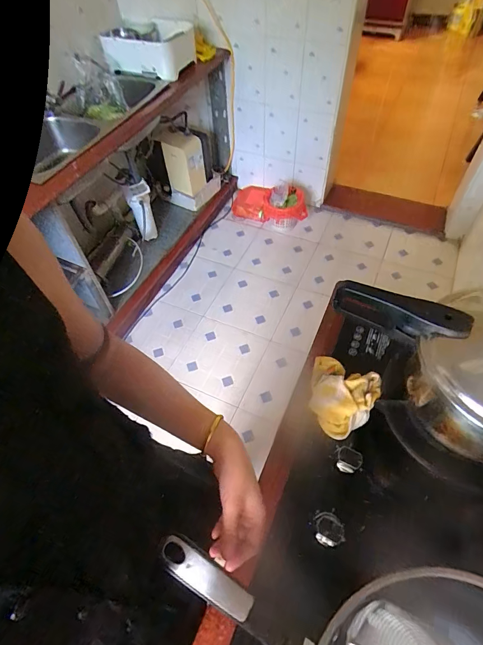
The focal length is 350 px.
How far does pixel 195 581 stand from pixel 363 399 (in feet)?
1.21

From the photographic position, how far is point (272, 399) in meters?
1.47

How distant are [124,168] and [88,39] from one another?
47.6 cm

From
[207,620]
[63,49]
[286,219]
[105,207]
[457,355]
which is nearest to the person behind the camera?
[207,620]

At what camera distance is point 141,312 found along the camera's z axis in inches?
70.52

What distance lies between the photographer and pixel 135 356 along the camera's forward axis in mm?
475

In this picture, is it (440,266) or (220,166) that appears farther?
(220,166)

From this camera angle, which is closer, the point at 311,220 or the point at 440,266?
the point at 440,266

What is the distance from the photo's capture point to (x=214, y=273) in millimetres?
1933

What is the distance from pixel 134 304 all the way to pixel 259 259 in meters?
0.69

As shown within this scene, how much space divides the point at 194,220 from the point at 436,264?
1.30m

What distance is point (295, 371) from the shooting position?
60.71 inches

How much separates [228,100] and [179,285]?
39.11 inches

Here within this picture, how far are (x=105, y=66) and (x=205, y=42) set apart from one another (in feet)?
1.55

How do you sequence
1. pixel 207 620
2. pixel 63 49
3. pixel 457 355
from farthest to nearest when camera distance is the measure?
pixel 63 49 → pixel 457 355 → pixel 207 620

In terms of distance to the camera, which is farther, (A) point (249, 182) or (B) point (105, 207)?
(A) point (249, 182)

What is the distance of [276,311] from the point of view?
5.793 ft

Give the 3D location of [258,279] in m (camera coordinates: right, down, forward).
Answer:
(0.088, -0.230, 1.864)

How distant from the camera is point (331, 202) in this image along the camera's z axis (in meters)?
2.54

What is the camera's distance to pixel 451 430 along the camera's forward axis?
474mm

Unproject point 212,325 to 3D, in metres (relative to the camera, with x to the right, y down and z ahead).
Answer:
(-0.141, 0.015, 1.716)

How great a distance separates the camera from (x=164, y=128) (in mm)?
1666

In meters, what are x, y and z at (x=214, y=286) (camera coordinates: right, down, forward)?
(-0.142, -0.193, 1.877)
